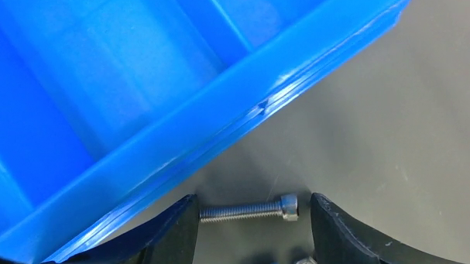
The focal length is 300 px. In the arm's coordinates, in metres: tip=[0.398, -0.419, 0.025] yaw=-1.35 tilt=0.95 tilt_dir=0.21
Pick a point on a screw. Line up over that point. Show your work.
Screw: pixel (248, 210)
Spot straight below the gripper: (253, 200)
Gap right in the image ≈ -0.003 m
Gap up in the image ≈ -0.005 m
Image right, in the arm's axes = (cos(yaw), sin(yaw)) = (cos(-1.35), sin(-1.35)) = (0.219, -0.976)
Image up, in the arm's axes = (-sin(yaw), cos(yaw)) = (0.976, 0.219)
Move = gap right × image right + gap up × image up = -0.003 × (0.219, -0.976) + (-0.005) × (0.976, 0.219) = (-0.006, 0.002) m
Target = tip + move = (0.398, -0.419) + (-0.006, 0.002) = (0.392, -0.417) m
Distance to move = √((-0.006)² + 0.002²) = 0.006 m
Lined up already (within 0.02 m)? 0.006 < 0.02, so yes
